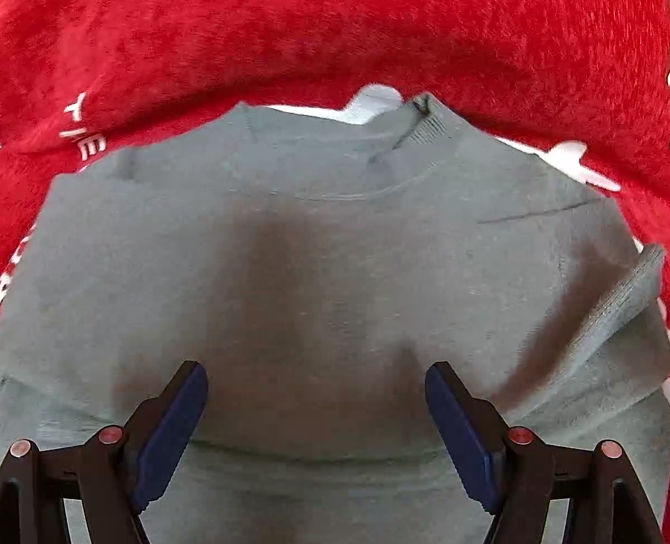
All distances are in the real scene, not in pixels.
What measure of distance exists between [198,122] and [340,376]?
21.7cm

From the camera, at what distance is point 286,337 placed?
0.463 feet

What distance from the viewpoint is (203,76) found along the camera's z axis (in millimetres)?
193

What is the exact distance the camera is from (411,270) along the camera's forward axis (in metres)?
0.163

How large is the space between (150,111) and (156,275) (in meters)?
0.153

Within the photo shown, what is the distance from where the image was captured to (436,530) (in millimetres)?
109

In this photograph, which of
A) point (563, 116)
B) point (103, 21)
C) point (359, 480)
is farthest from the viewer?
point (563, 116)

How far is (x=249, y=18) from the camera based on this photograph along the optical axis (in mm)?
160

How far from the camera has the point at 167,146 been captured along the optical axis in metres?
0.215

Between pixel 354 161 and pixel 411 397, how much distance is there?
14.7 cm

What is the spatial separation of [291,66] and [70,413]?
0.236 metres

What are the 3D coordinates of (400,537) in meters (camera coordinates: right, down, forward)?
(0.029, 0.108, 0.108)

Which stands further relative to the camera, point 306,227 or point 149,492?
point 306,227

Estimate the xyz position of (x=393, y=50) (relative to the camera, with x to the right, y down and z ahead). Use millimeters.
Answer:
(38, -138, 180)

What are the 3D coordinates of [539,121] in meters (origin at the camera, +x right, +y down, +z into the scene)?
(0.161, -0.117, 0.215)

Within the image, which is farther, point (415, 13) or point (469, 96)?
point (469, 96)

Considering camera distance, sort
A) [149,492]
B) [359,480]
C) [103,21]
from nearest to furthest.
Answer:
[149,492] < [359,480] < [103,21]

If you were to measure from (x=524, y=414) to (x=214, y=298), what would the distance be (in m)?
0.151

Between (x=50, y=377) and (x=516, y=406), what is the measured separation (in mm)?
219

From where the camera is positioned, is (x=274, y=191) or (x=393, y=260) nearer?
(x=393, y=260)

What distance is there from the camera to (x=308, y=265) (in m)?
0.161

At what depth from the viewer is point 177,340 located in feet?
0.437

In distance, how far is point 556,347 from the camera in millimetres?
145
